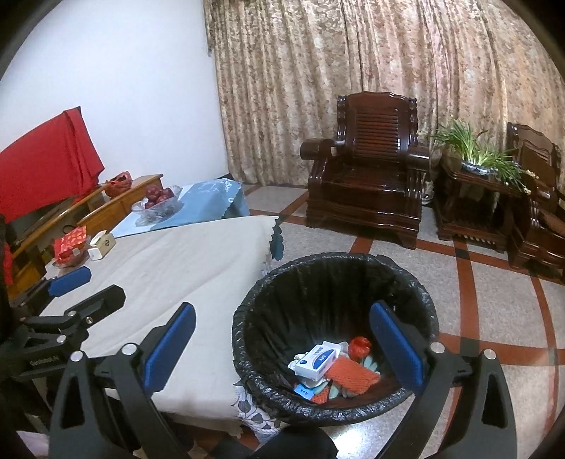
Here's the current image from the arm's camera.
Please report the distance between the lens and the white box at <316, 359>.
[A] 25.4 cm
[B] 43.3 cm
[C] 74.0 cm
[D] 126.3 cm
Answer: [B]
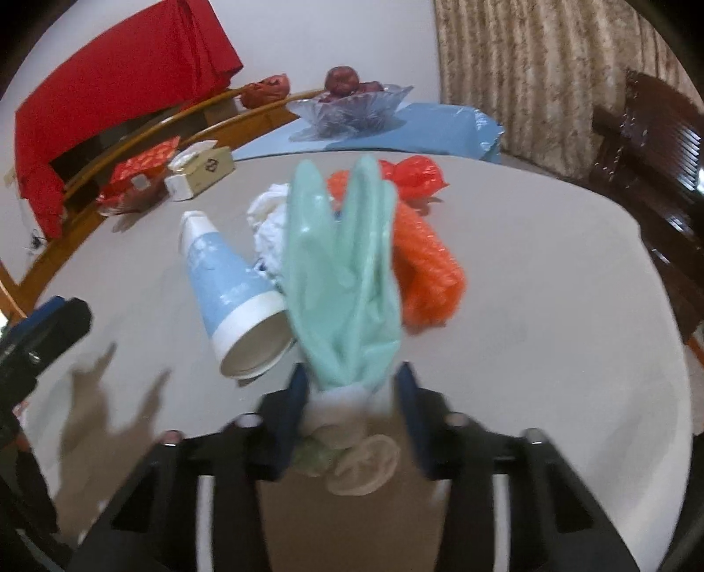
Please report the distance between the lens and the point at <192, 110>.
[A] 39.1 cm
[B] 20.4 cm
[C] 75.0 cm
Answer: [C]
